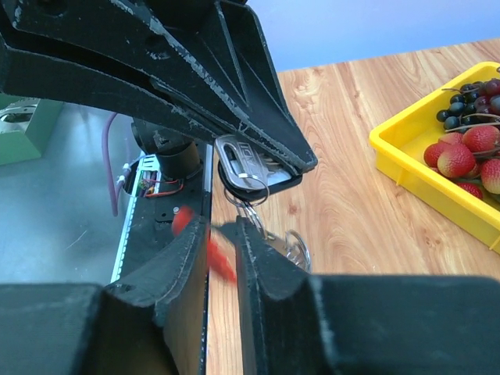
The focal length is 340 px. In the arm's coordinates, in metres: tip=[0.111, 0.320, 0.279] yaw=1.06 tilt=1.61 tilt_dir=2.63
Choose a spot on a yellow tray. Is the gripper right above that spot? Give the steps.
Yellow tray: at (411, 130)
Going straight down, the gripper lands at: (255, 374)
Error right in the image ≈ 0.245 m
Error up in the image ≈ 0.295 m
Image right, in the arm's axes = (cos(yaw), sin(yaw)) = (cos(1.06), sin(1.06)) = (0.489, 0.872)
Image up, in the arm's axes = (-sin(yaw), cos(yaw)) = (-0.872, 0.489)
Move = error right × image right + error up × image up = 0.245 × (0.489, 0.872) + 0.295 × (-0.872, 0.489) = (-0.137, 0.358) m
New position = tip + move = (0.111, 0.320) + (-0.137, 0.358) = (-0.026, 0.678) m
Distance to move = √((-0.137)² + 0.358²) = 0.383 m
Lined up (within 0.02 m)? 0.383 ≥ 0.02, so no
